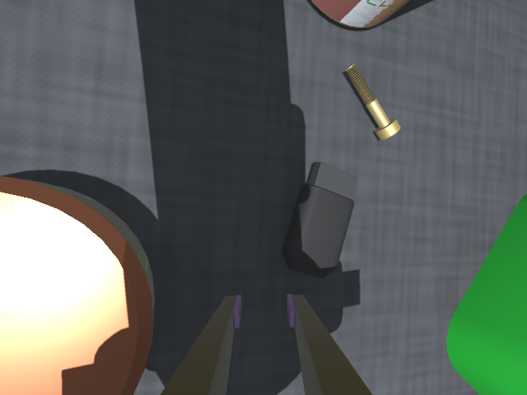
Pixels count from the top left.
The bolt sits 10.6 centimetres from the gripper's fingertips.
Measured against the claw, the plug lies right.
Right now, point (187,192) is 5.5 centimetres from the gripper tips.
To bring the jaws onto the plug vertically in the wrist view, the gripper should travel 3.2 centimetres up.
Relative to the gripper, point (328,24) is on the right.
The gripper's remaining advance to be level with point (334,34) is 4.3 centimetres.
The sideways correction needed to align the end effector with point (334,34) is 3.5 centimetres right.
